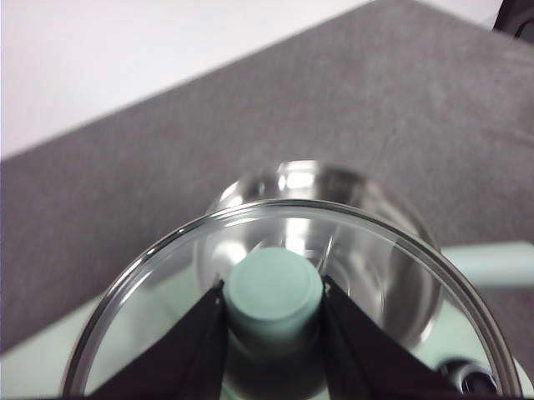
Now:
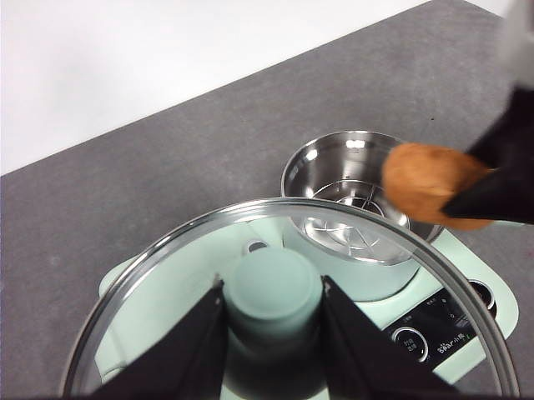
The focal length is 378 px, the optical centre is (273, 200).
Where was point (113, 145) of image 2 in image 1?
out of view
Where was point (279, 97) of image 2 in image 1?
[209, 114]
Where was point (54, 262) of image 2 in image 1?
out of view
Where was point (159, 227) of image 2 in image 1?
[42, 305]
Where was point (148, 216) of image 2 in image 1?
[28, 290]
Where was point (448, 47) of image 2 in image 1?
[402, 48]
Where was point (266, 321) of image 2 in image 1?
moved
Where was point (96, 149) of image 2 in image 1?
out of view
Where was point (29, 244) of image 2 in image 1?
out of view
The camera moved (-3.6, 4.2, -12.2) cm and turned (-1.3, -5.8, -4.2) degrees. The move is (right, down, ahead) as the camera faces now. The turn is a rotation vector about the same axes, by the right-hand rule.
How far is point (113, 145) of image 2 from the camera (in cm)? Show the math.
Match in image 1: out of view, so can't triangulate
Depth by eye ≈ 61.0 cm
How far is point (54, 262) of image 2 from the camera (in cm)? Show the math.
Match in image 1: out of view, so can't triangulate
Depth by eye ≈ 48.2 cm
